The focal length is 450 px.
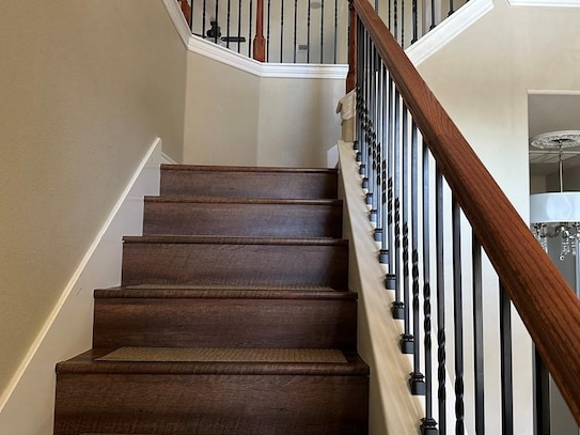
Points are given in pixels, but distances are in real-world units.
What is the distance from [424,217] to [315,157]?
2594mm

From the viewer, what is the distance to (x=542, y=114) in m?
2.77

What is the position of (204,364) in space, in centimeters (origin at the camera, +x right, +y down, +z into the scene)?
(-23, 40, 123)

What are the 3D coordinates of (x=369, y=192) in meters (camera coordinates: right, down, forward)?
(0.30, -0.09, 1.69)

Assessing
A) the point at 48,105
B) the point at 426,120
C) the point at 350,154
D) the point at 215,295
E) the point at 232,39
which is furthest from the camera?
the point at 232,39

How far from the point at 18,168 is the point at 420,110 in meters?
0.94

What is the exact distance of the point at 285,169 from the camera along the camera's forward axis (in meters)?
2.22

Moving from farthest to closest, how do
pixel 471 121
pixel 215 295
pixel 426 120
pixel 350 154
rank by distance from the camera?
pixel 471 121 → pixel 350 154 → pixel 215 295 → pixel 426 120

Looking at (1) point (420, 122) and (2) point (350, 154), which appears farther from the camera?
(2) point (350, 154)

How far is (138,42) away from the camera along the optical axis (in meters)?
1.86

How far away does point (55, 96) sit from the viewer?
1.20 m

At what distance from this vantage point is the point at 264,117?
3545mm

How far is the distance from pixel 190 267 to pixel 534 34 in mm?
2192

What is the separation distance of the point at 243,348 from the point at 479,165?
3.12 feet

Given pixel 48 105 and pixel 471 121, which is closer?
pixel 48 105

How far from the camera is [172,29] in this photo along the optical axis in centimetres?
243

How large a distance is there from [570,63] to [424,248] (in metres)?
2.12

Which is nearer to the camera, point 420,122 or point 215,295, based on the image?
point 420,122

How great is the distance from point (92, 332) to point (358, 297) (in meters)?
0.85

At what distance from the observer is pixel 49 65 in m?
1.18

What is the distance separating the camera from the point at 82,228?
1387 millimetres

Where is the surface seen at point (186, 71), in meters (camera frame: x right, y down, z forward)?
(-0.65, -0.91, 2.78)

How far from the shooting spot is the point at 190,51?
9.33 ft
